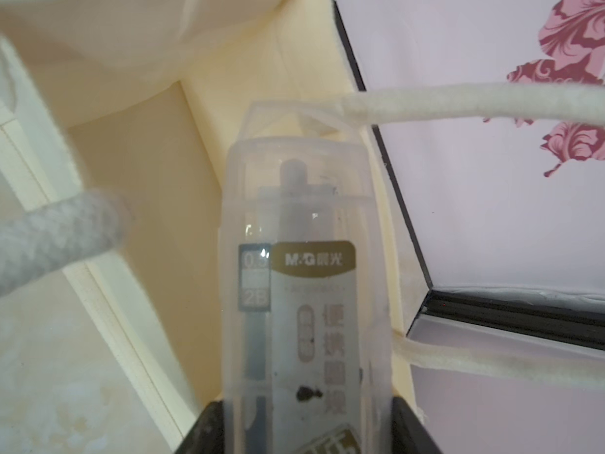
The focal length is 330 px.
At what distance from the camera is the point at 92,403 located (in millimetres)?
206

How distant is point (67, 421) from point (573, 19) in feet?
1.595

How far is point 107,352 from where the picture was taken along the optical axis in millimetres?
212

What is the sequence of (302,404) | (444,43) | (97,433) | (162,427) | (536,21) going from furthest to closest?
(444,43)
(536,21)
(162,427)
(97,433)
(302,404)

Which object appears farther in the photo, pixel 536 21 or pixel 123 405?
pixel 536 21

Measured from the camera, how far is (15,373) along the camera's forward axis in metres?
0.182

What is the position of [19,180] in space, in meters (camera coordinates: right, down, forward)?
(-0.154, -0.023, 0.184)

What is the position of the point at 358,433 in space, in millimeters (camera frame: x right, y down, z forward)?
(13, 46, 78)

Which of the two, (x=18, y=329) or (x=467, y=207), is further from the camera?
(x=467, y=207)

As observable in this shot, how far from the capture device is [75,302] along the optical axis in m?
0.200

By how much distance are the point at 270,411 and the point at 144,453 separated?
0.675 ft

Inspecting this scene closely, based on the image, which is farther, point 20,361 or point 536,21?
point 536,21

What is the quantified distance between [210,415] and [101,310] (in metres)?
0.167

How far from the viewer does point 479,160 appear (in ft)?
1.337

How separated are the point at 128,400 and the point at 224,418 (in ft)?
0.591

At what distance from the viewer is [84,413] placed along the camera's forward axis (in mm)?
203

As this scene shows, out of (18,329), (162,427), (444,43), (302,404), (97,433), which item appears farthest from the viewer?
(444,43)

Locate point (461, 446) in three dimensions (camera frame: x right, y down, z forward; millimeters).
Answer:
(195, 249, 395)

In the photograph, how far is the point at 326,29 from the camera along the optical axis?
0.435 feet

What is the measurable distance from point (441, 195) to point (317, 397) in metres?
0.433

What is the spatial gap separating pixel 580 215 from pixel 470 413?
26.2 cm

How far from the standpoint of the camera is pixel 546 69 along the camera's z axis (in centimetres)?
32.5

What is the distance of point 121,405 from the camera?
0.217 meters
